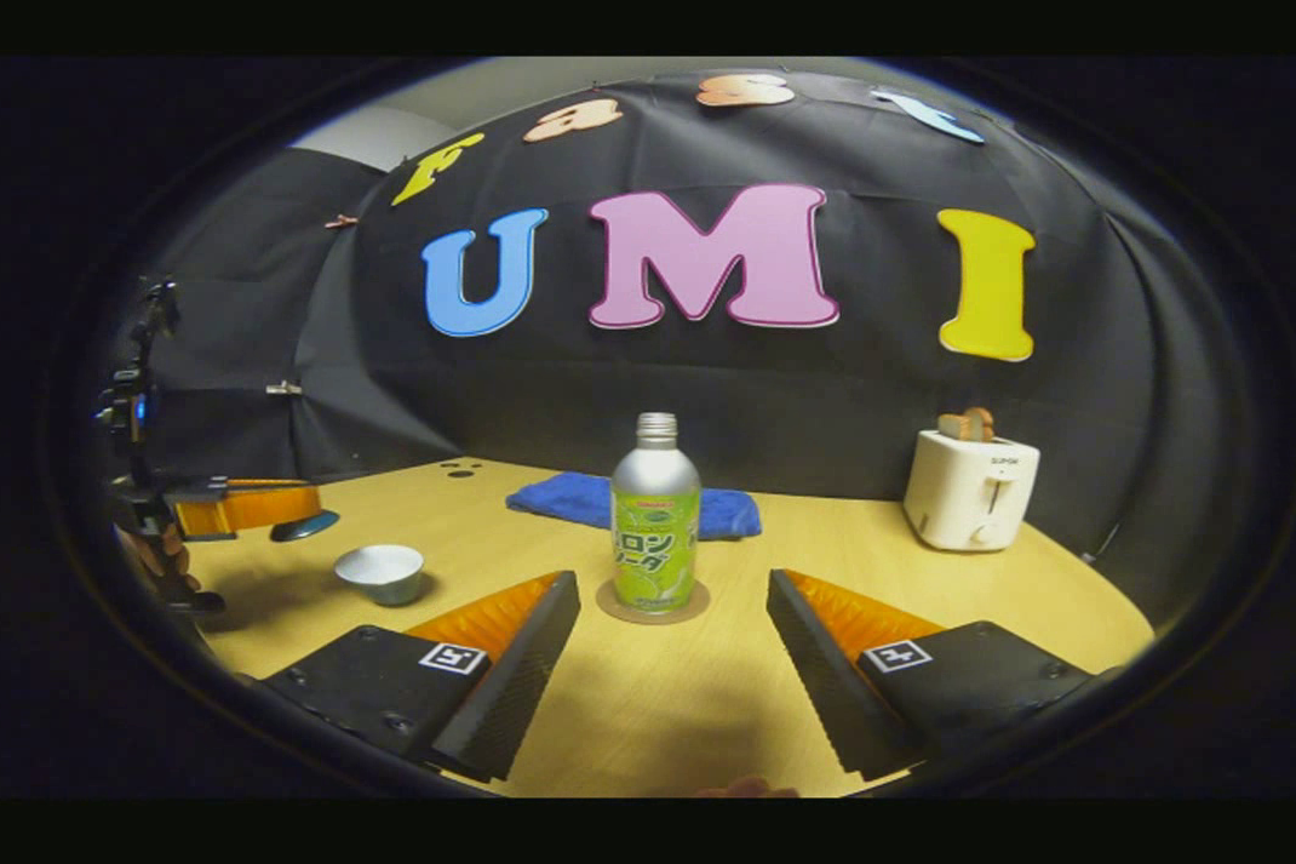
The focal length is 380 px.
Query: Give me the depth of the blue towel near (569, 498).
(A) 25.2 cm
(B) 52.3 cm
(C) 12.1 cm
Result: (B)
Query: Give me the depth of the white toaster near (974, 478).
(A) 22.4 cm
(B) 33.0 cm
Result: (B)
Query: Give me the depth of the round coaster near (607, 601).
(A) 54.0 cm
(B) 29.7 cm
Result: (B)
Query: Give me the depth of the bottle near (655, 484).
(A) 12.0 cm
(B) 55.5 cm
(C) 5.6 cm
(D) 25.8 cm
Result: (D)
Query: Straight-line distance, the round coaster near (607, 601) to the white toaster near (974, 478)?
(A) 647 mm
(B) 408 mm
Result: (B)
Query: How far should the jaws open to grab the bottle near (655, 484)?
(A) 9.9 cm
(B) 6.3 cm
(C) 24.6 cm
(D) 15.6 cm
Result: (B)
